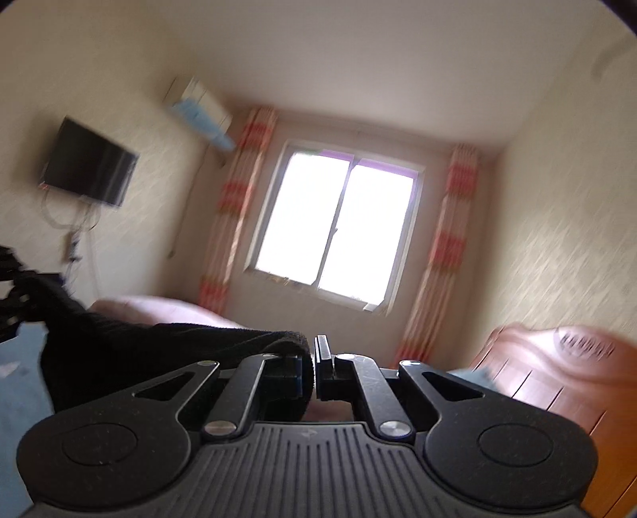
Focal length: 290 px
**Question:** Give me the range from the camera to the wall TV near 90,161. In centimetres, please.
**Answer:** It's 140.9 cm away.

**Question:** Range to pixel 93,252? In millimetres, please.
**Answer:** Depth: 1707 mm.

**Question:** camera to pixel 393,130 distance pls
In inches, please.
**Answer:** About 99.1 in.

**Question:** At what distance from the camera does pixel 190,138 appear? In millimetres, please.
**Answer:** That's 2437 mm.

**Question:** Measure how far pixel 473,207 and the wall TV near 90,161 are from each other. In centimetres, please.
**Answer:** ~293.9 cm

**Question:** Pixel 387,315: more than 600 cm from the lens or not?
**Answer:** no

